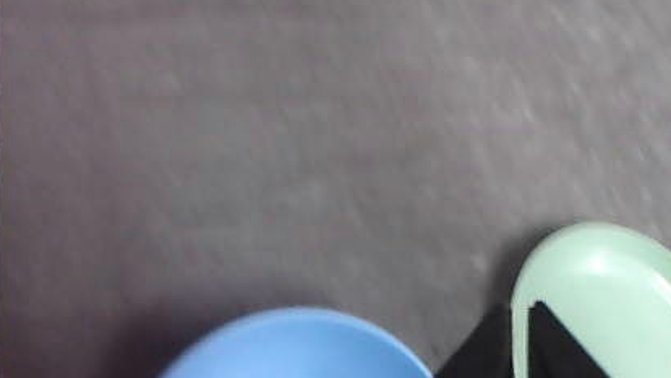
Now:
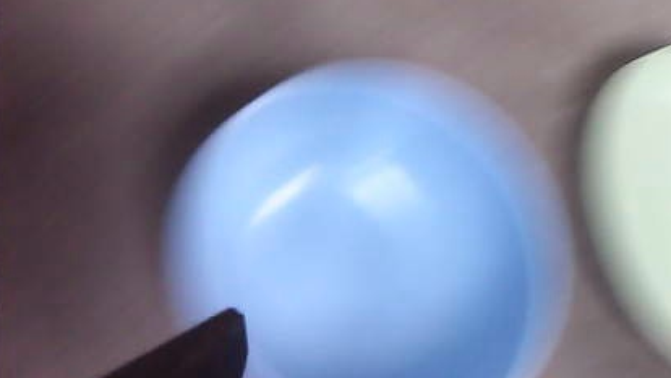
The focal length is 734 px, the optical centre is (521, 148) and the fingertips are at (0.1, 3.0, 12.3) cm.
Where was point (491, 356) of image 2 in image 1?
out of view
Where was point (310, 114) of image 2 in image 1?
[235, 360]
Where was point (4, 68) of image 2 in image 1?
out of view
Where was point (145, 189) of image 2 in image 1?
out of view
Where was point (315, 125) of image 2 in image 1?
[241, 369]
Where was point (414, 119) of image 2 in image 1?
[334, 346]
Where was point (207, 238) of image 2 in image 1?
out of view
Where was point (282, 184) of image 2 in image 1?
out of view
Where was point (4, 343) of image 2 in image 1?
out of view
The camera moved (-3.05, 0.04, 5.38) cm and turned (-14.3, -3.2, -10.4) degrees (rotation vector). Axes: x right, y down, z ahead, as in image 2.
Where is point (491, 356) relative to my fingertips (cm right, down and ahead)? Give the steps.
Same point in image 1: out of view, so can't triangulate
Estimated depth ~ 29.6 cm
Right of the camera = (x - centre x) * depth / focal length = (491 - 521) * 29.6 / 734 = -1.2 cm
Down from the camera = (y - centre y) * depth / focal length = (356 - 148) * 29.6 / 734 = 8.4 cm
Offset = (right, down, depth) - fingertips = (-1.2, 8.4, 29.6) - (0.1, 3.0, 12.3) = (-1.3, 5.4, 17.3) cm
Is that point where the fingertips would close? no
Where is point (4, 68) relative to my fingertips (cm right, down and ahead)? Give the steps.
Same point in image 1: out of view, so can't triangulate
Estimated depth ~ 25.9 cm
Right of the camera = (x - centre x) * depth / focal length = (4 - 521) * 25.9 / 734 = -18.2 cm
Down from the camera = (y - centre y) * depth / focal length = (68 - 148) * 25.9 / 734 = -2.8 cm
Offset = (right, down, depth) - fingertips = (-18.2, -2.8, 25.9) - (0.1, 3.0, 12.3) = (-18.3, -5.8, 13.6) cm
Is that point where the fingertips would close? no
